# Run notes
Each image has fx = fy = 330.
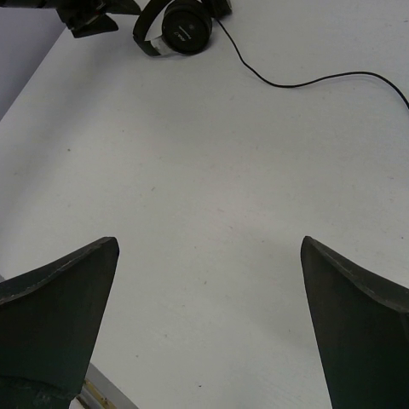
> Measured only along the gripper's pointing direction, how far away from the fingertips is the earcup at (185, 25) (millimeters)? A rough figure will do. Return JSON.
{"result_mm": 396}
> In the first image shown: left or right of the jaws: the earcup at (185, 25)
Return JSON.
{"result": "left"}
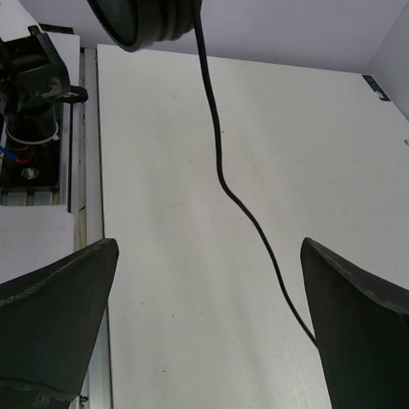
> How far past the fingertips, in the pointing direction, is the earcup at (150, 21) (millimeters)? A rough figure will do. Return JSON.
{"result_mm": 55}
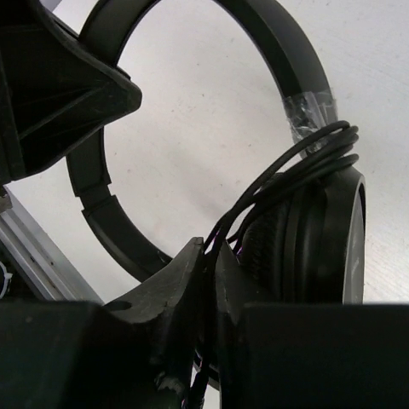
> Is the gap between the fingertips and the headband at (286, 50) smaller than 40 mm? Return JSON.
{"result": false}
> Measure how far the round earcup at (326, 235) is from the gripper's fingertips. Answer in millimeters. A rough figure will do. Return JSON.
{"result_mm": 59}
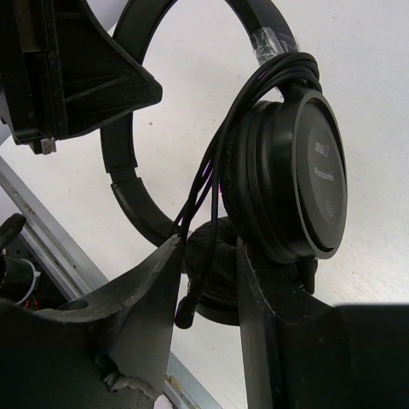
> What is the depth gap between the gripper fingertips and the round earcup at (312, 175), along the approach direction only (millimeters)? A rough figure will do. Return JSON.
{"result_mm": 15}
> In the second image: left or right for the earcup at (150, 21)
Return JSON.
{"result": "left"}
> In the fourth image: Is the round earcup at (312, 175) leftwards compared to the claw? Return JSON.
{"result": false}
